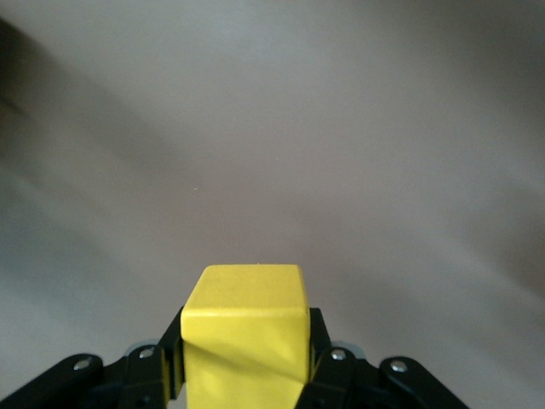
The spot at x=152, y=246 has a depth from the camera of 0.46 meters.
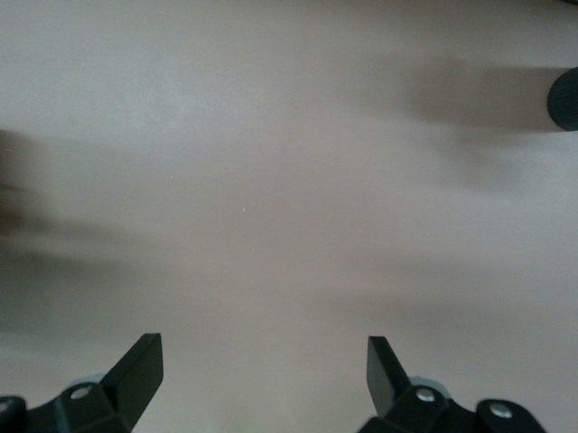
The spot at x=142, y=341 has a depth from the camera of 0.14 meters.
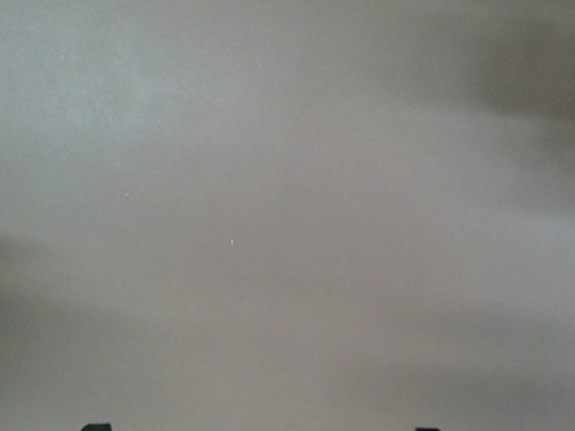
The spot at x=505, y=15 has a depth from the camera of 0.54 meters.
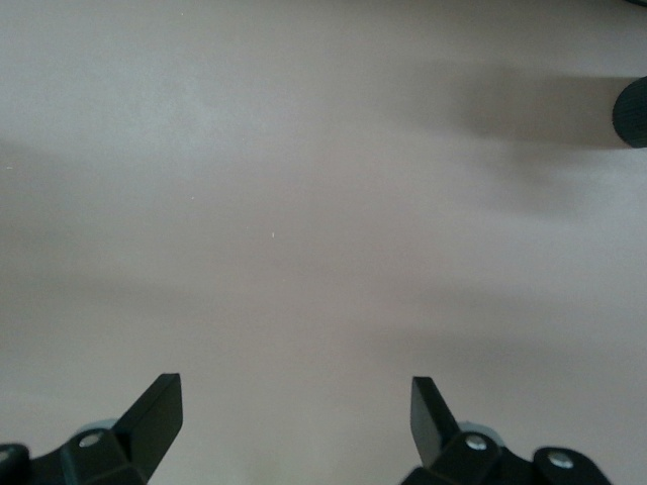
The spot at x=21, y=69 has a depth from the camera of 0.56 meters.
